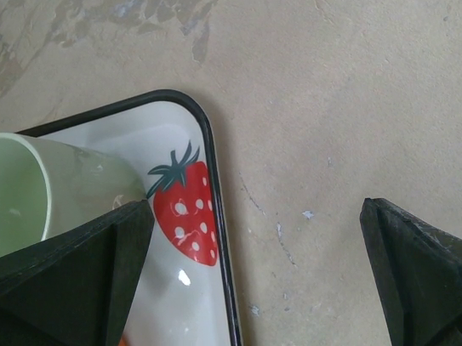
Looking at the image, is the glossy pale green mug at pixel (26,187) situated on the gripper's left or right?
left
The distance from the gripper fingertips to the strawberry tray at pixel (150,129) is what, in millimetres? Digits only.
158
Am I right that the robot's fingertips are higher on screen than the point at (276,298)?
yes
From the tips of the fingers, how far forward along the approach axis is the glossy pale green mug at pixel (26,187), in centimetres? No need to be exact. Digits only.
6
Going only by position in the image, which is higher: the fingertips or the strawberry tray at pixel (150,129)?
the strawberry tray at pixel (150,129)
